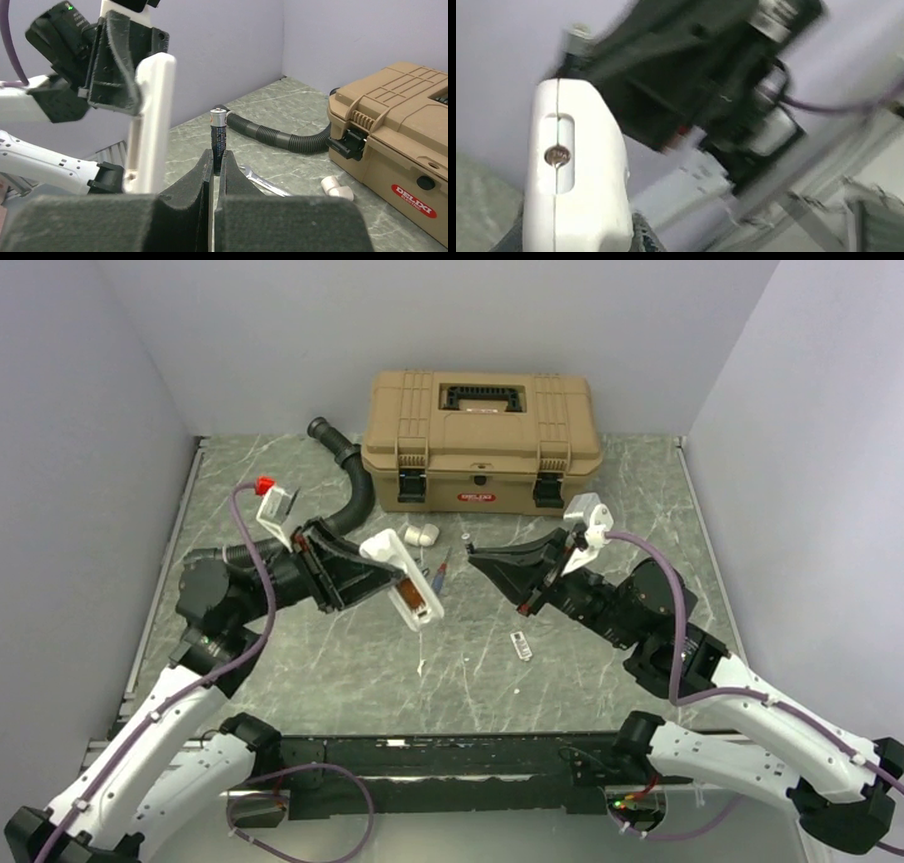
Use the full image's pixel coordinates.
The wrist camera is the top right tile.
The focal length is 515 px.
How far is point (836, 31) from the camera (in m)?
0.792
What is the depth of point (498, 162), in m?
0.864
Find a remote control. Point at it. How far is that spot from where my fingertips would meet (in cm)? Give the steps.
Where the fingertips would meet: at (590, 220), depth: about 14.9 cm
Remote control: at (578, 203), depth: about 9.5 cm
Ahead = object depth - fingertip depth = 9.5 - 14.9 = -5.4 cm
Right of the fingertips: about 0.0 cm
Down from the fingertips: about -0.9 cm
Total distance = sqrt(ahead^2 + right^2 + down^2) = sqrt((-5.4)^2 + 0.0^2 + (-0.9)^2) = 5.5 cm
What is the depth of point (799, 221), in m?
0.866
